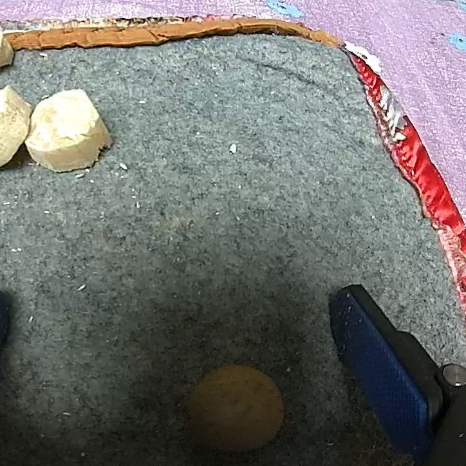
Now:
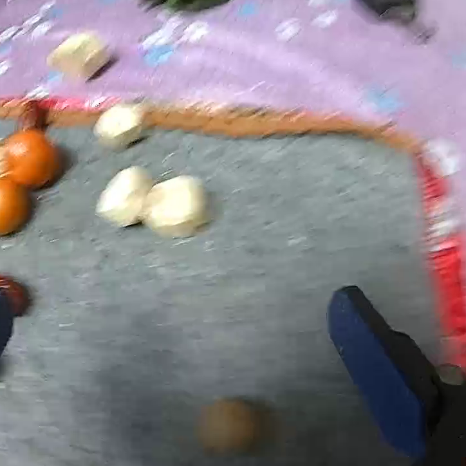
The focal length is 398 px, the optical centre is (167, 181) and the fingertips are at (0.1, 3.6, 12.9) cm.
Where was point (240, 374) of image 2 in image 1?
[211, 334]
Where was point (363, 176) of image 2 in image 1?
[291, 73]
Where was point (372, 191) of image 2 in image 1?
[306, 87]
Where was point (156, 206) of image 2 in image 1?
[45, 126]
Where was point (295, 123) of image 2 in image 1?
[197, 23]
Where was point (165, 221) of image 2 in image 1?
[58, 144]
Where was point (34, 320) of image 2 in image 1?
out of view
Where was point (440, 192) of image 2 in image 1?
[380, 83]
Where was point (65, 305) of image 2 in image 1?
out of view
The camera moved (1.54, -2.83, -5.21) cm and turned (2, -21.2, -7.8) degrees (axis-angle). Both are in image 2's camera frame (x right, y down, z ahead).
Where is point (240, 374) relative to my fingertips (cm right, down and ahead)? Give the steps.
Match in image 1: (211, 334)
Lens distortion: significant, but it mostly cancels in the depth
Without the rotation = (211, 334) rotated by (-2, 21.2, 7.8) degrees = (349, 384)
Shift in x = 349 − 240 = 109 px
Pixels from centre = 349 − 167 = 182 px
Depth = (focal length × move right − pixels from centre × move ahead) ÷ shift = (398 × 1.54 − 182 × (-5.21)) ÷ 109 = (612.92 − (-948.22)) ÷ 109 = 1561.14 ÷ 109 = 14.3 cm
Right of the camera ≈ 2.9 cm
Down from the camera ≈ 7.7 cm
From the fingertips = (right, down, depth) − fingertips = (2.9, 7.7, 14.3) − (0.1, 3.6, 12.9) = (2.8, 4.1, 1.4) cm
Between the fingers? no
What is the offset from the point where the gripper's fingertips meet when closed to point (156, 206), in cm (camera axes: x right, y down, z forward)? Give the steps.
Match in image 1: (45, 126)
Lens distortion: small
Without the rotation = (45, 126) rotated by (-2, 21.2, 7.8) degrees = (203, 137)
Shift in y = 137 − 206 = -69 px
Pixels from centre = 137 − 181 = -44 px
Depth = (focal length × move down − pixels from centre × move ahead) ÷ shift = (398 × (-2.83) − (-44) × (-5.21)) ÷ (-69) = (-1126.34 − 229.24) ÷ (-69) = -1355.58 ÷ (-69) = 19.6 cm
Right of the camera = (x − centre x) × depth ÷ focal length = (156 − 167) × 19.6 ÷ 398 = -0.5 cm
Down from the camera = (y − centre y) × depth ÷ focal length = (206 − 181) × 19.6 ÷ 398 = 1.2 cm
From the fingertips = (right, down, depth) − fingertips = (-0.5, 1.2, 19.6) − (0.1, 3.6, 12.9) = (-0.6, -2.4, 6.7) cm
Between the fingers? no
